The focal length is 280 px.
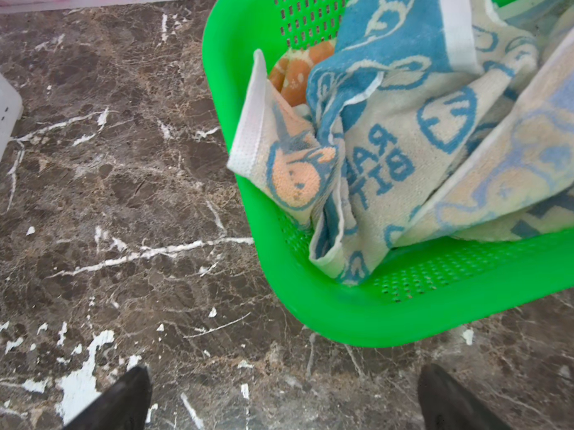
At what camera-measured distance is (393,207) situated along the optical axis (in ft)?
0.664

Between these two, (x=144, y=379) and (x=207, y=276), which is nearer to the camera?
(x=144, y=379)

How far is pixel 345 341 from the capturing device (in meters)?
0.150

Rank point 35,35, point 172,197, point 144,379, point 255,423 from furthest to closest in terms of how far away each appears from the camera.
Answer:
point 35,35, point 172,197, point 255,423, point 144,379

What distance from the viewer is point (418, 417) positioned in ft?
0.710

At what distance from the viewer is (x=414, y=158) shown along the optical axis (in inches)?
7.73

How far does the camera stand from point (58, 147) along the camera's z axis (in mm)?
328

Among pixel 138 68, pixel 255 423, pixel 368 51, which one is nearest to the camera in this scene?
pixel 368 51

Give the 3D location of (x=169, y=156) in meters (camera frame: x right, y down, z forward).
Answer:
(-0.127, -0.059, 0.304)

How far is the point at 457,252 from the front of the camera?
8.73 inches

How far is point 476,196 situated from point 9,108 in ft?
1.634

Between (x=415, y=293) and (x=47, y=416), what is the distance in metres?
0.341

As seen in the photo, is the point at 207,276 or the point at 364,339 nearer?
the point at 364,339

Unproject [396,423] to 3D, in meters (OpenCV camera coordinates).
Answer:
(0.086, 0.154, 0.217)

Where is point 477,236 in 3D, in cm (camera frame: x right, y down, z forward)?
(13.7, 1.5, 20.3)

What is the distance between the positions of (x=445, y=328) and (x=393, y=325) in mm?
25

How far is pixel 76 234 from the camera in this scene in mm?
296

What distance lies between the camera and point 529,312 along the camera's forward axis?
0.224 meters

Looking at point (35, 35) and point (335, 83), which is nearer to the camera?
point (335, 83)

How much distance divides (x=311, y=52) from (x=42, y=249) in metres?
0.338

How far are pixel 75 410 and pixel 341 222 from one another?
0.293 m

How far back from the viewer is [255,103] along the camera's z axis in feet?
0.568

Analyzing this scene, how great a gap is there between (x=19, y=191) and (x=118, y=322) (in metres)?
0.201
